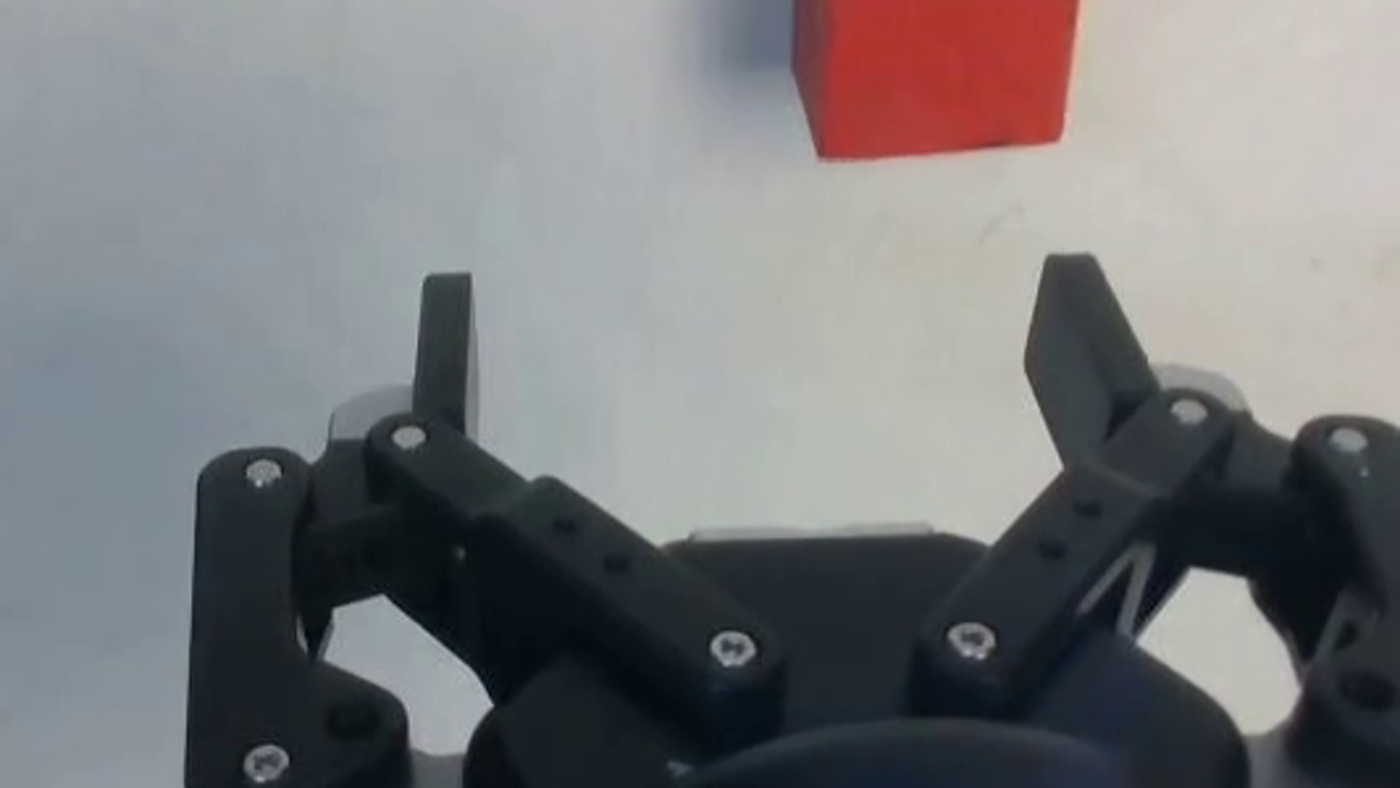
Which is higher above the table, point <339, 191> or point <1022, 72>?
Point <1022, 72>.
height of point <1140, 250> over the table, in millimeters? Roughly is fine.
0 millimetres.
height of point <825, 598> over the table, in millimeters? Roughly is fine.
249 millimetres.
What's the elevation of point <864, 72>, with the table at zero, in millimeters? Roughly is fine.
52 millimetres.
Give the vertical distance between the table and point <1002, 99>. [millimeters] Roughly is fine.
53 millimetres.
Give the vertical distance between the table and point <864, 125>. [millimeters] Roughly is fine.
52 millimetres.
